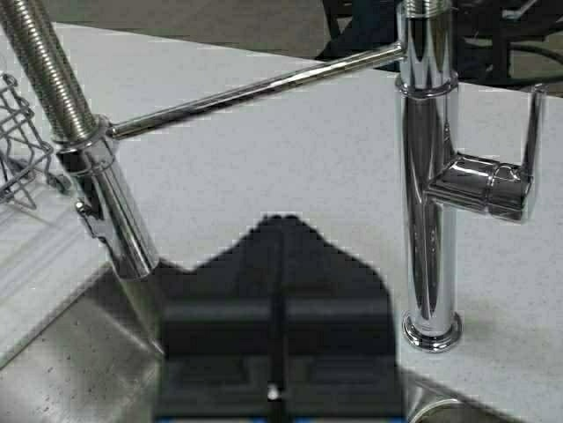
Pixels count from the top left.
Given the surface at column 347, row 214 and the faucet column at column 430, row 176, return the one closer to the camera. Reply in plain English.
Checking the surface at column 347, row 214 against the faucet column at column 430, row 176, the one with less depth is the faucet column at column 430, row 176.
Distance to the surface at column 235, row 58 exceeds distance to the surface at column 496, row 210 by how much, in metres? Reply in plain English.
The front-to-back separation from the surface at column 496, row 210 back to the surface at column 235, row 58 is 0.678m.
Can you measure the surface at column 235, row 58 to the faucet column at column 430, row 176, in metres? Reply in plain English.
The real-world distance between the surface at column 235, row 58 and the faucet column at column 430, row 176 is approximately 0.744m.
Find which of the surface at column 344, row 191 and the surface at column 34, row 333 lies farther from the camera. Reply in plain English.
Measured from the camera, the farther of the surface at column 344, row 191 and the surface at column 34, row 333 is the surface at column 344, row 191.
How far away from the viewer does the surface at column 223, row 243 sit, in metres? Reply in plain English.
In camera coordinates, the surface at column 223, row 243 has a depth of 0.677m.
